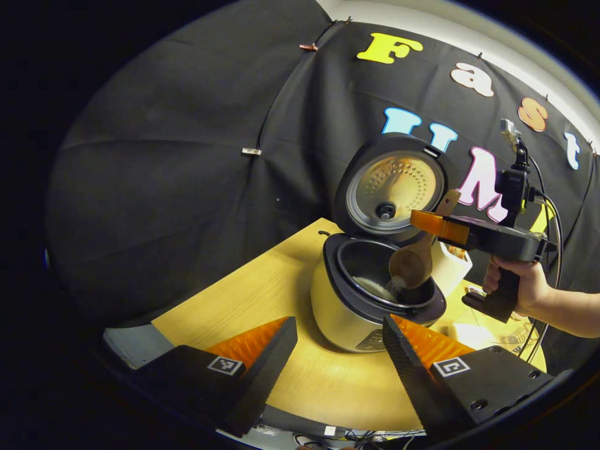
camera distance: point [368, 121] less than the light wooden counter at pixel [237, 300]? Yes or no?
No.
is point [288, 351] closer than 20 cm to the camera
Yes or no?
Yes.
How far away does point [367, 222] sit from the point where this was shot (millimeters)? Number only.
400
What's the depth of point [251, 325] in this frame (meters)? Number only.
0.315
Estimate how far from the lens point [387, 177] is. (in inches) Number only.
13.4
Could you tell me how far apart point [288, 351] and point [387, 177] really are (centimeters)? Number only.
35.1
